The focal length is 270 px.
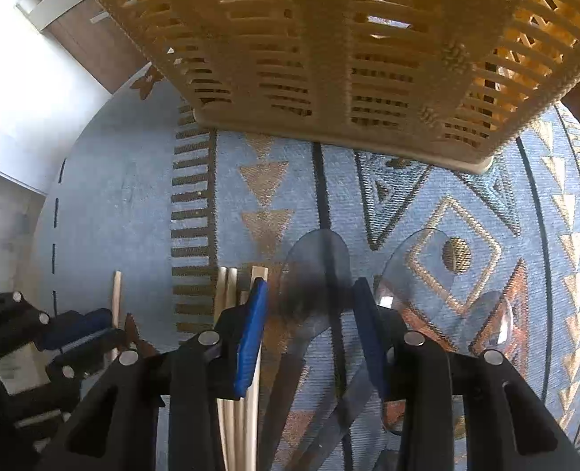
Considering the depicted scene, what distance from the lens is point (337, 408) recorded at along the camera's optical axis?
11.8 centimetres

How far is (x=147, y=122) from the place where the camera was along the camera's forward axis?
16.9cm

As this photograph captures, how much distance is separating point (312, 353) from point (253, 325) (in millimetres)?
48

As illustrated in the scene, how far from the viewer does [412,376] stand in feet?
0.20

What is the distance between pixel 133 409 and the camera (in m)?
0.05

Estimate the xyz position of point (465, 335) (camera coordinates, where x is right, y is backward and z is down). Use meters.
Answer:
(0.090, -0.113, 0.054)

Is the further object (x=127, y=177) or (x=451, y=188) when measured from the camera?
(x=127, y=177)

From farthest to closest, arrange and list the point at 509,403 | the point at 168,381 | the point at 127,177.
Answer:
the point at 127,177 → the point at 168,381 → the point at 509,403

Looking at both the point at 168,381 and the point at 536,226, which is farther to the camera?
the point at 536,226

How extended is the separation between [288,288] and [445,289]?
7.9 cm

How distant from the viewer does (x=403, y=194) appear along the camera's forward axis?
130 mm

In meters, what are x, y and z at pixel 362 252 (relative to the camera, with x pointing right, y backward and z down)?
(0.035, -0.129, 0.008)

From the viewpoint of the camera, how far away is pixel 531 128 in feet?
0.39

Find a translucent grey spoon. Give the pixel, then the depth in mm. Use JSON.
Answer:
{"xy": [313, 261], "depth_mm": 132}

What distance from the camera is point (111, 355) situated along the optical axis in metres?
0.12

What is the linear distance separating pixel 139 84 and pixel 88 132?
0.07 meters

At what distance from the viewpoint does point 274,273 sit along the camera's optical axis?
13.5 cm

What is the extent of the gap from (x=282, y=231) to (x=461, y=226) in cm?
9.3
